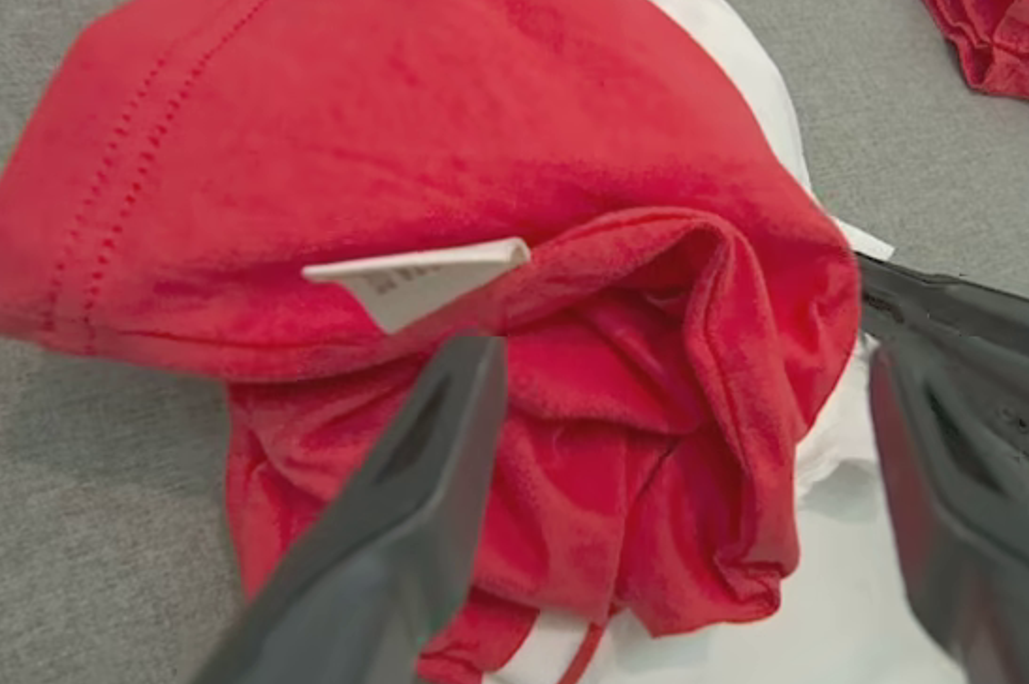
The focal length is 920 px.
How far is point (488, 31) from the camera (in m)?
0.16
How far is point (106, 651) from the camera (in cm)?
15.1
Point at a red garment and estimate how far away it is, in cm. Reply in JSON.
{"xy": [395, 85], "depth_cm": 14.6}
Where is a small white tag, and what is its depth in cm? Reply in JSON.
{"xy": [411, 282], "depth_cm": 13.8}
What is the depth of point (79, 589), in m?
0.15
